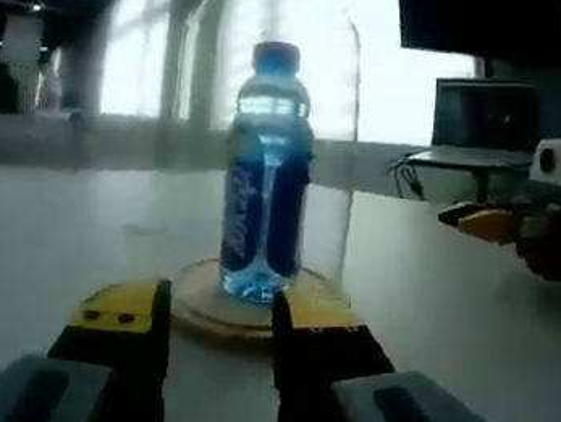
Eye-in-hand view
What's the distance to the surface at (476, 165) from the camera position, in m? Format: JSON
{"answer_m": 0.741}

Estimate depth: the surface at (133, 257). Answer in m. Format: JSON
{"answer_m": 0.371}

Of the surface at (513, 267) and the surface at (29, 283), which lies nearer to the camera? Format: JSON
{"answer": "surface at (29, 283)"}

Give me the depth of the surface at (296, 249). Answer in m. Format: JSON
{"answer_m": 0.279}

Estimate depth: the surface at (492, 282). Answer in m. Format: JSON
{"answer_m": 0.354}

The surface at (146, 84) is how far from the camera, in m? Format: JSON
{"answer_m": 2.804}

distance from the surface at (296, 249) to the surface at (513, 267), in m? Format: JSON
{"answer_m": 0.340}

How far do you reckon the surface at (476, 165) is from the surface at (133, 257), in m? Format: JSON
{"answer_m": 0.766}

